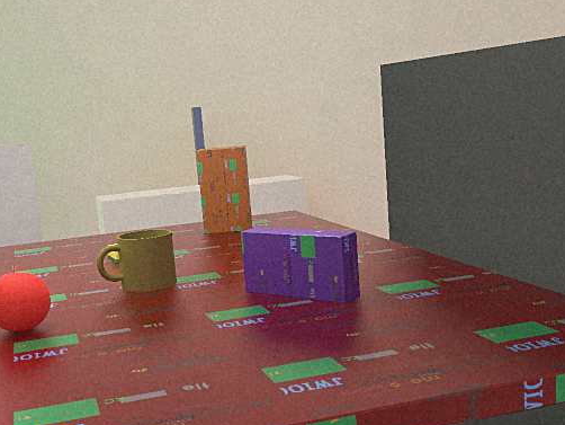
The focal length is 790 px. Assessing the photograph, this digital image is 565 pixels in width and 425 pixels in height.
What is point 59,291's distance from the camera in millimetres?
1202

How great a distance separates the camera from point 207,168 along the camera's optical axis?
162.8cm

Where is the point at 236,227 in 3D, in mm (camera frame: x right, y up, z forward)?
(-96, -31, 1645)

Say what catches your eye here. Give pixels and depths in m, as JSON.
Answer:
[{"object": "box", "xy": [224, 189], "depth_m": 1.634}, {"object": "mug", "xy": [142, 260], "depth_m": 1.154}]

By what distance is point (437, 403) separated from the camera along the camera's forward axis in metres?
0.686

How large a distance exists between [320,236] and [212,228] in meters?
0.656

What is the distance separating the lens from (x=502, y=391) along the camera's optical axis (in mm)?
707

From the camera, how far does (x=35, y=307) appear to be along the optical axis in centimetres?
96.4

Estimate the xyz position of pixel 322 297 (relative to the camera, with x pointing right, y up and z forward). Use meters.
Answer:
(0.052, -0.111, 1.033)

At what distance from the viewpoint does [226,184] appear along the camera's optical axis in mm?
1633

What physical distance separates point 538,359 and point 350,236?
319 mm

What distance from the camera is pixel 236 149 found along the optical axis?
1622mm

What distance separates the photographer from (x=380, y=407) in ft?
2.200

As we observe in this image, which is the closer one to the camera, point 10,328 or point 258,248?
point 10,328

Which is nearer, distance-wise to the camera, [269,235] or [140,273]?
[269,235]

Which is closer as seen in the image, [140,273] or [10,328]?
[10,328]

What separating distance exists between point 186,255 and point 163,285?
0.255 metres

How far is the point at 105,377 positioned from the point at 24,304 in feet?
0.726
